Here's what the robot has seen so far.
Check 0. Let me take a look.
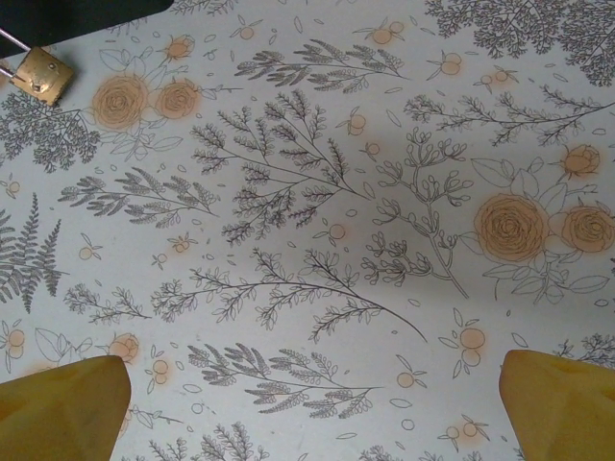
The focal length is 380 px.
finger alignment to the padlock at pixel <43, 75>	17 centimeters to the left, 6 centimeters up
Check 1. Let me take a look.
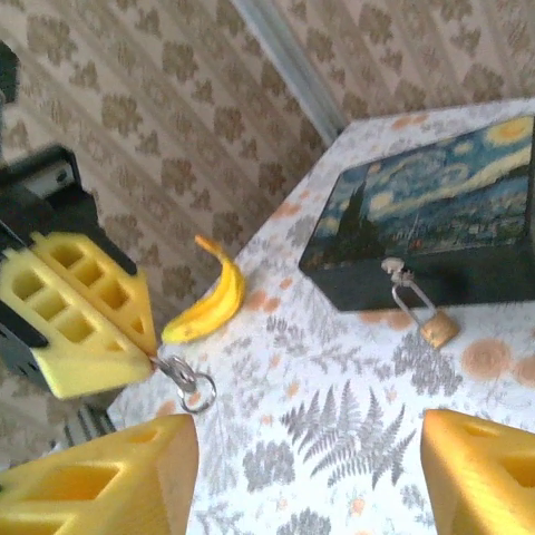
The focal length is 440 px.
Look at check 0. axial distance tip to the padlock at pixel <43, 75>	19 centimeters
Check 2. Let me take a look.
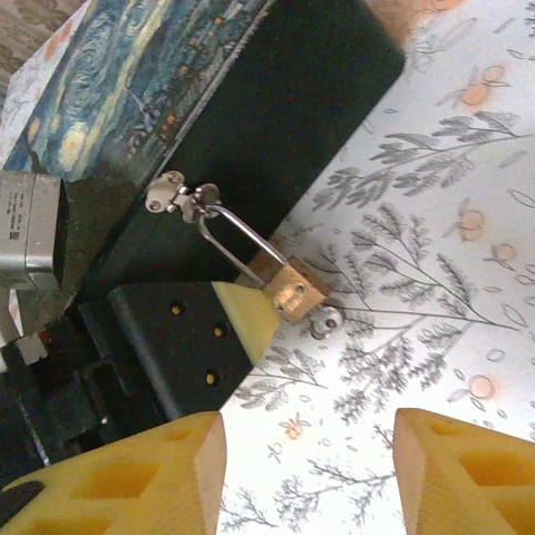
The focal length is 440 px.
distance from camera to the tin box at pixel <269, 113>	20 centimeters
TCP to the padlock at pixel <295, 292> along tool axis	11 centimeters
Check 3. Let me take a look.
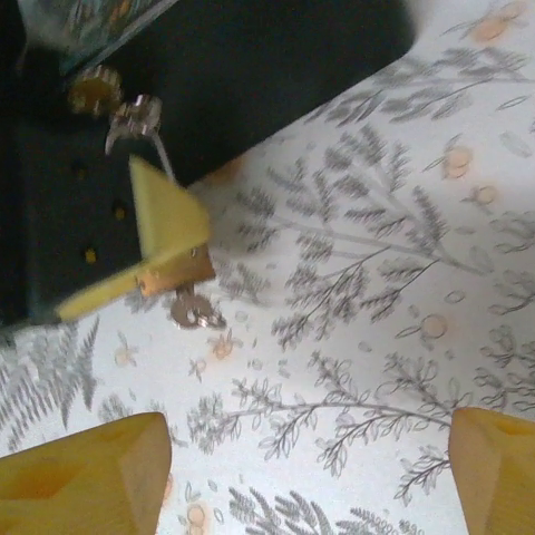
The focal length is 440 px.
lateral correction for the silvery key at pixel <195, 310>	Left
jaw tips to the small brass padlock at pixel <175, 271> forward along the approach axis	8 centimeters
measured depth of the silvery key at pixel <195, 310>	18 centimeters
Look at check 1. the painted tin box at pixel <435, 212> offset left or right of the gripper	13 centimeters to the right
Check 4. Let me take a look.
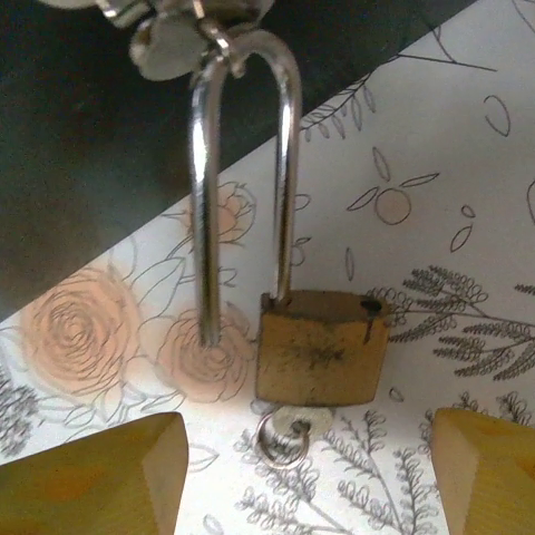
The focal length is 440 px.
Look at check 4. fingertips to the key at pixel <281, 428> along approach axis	2 centimeters
